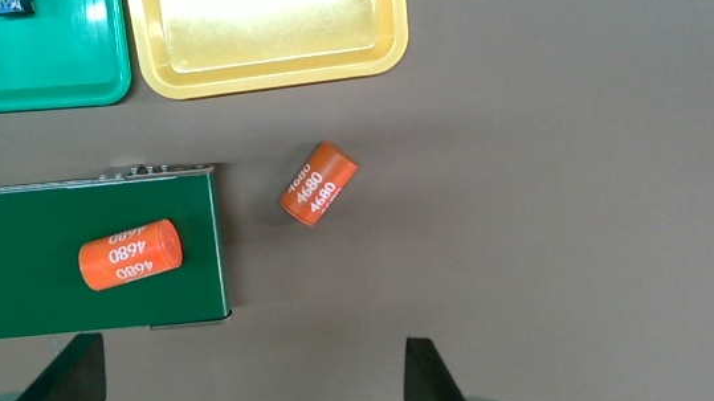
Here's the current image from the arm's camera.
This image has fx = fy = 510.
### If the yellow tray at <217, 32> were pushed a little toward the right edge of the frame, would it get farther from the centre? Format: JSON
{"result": "no"}

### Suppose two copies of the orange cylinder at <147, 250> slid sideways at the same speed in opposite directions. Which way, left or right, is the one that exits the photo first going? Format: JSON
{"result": "left"}

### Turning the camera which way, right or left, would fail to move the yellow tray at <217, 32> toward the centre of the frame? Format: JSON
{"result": "right"}

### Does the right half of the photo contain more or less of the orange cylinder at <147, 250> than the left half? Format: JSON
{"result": "less"}

